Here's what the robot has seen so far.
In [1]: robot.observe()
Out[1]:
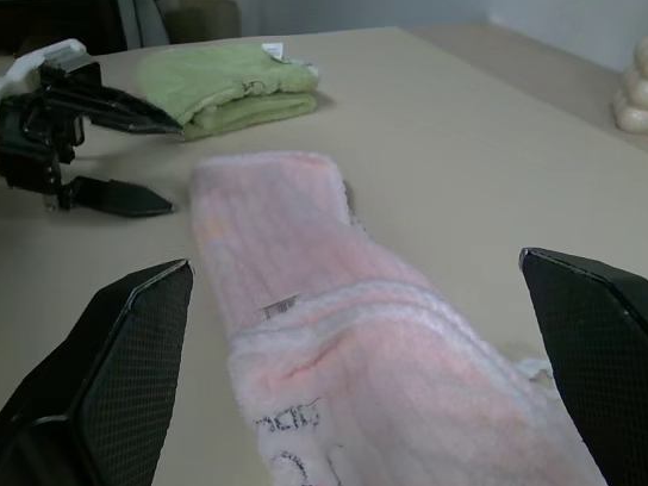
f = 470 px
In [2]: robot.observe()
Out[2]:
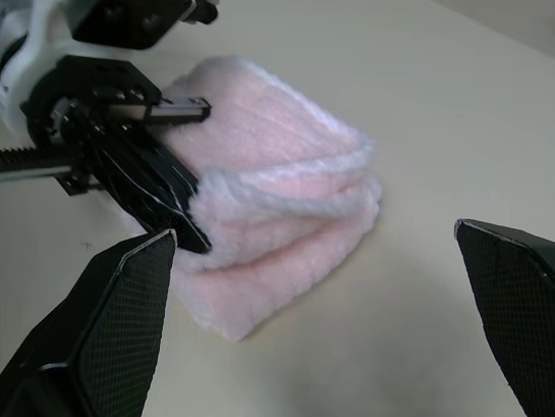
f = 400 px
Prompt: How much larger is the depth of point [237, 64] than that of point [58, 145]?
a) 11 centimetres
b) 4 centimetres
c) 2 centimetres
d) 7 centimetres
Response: d

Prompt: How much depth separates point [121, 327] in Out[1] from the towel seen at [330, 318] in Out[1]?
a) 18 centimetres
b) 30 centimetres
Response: a

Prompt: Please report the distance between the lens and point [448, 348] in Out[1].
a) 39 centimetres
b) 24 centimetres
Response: b

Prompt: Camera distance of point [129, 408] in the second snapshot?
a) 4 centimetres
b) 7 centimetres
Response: b

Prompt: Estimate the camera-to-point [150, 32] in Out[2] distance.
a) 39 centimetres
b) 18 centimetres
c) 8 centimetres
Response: b

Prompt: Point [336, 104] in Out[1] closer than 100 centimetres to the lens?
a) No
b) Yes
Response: b

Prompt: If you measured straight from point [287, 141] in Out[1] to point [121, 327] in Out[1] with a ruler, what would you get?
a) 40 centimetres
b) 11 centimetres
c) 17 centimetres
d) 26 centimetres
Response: a

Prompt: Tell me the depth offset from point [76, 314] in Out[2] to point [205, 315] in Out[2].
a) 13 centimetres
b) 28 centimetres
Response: a

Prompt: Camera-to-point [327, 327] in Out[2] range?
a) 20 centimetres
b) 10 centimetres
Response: a

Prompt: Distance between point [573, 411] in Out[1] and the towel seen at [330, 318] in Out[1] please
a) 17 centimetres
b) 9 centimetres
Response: a

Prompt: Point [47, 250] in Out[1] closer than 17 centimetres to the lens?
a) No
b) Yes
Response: a

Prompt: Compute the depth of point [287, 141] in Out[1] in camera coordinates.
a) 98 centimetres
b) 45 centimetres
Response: b

